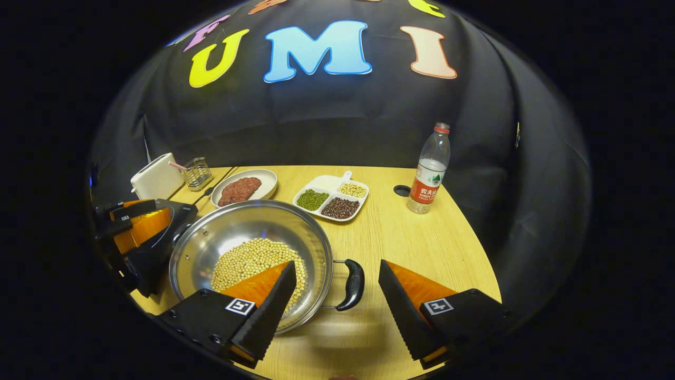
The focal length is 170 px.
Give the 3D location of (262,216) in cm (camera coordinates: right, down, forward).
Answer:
(-14.9, 4.9, 30.4)

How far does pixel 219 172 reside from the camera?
0.58m

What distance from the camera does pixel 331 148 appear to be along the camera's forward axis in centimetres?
57.2

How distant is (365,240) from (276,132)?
1.654 feet

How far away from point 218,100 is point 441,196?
88.6 cm

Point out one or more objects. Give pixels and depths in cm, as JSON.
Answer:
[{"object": "pot", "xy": [232, 227], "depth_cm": 28.7}]

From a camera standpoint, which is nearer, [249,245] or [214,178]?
[249,245]

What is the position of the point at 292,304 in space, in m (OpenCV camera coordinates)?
(-0.065, 0.177, 0.186)

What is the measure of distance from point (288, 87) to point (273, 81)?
62mm

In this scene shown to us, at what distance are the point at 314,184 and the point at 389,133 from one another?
0.32 m

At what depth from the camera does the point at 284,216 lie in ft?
0.96

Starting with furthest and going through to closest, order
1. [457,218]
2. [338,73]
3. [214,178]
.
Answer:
[214,178] → [338,73] → [457,218]

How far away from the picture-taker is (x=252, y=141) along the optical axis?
569mm

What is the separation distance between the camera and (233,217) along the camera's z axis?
0.955 ft

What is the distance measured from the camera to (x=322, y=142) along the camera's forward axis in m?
0.56

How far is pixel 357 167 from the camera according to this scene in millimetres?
591

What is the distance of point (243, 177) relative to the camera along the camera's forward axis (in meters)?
0.50
